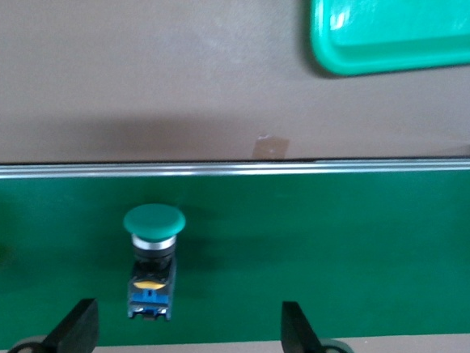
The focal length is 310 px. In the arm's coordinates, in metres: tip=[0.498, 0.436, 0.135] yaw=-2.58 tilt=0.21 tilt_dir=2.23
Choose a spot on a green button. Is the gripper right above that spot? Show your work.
Green button: pixel (153, 261)
Spot straight below the gripper: (195, 245)
Error right in the image ~ -0.028 m
Error up in the image ~ 0.001 m
Image right, in the arm's axes = (cos(yaw), sin(yaw)) = (cos(-2.58), sin(-2.58)) = (-0.846, -0.533)
Image up, in the arm's axes = (-sin(yaw), cos(yaw)) = (0.533, -0.846)
Move = error right * image right + error up * image up = -0.028 * (-0.846, -0.533) + 0.001 * (0.533, -0.846) = (0.024, 0.014) m
New position = tip + move = (0.498, 0.436) + (0.024, 0.014) = (0.522, 0.450) m
Distance to move = sqrt(0.024**2 + 0.014**2) = 0.028 m
Lined up (within 0.02 m)? 0.028 >= 0.02, so no
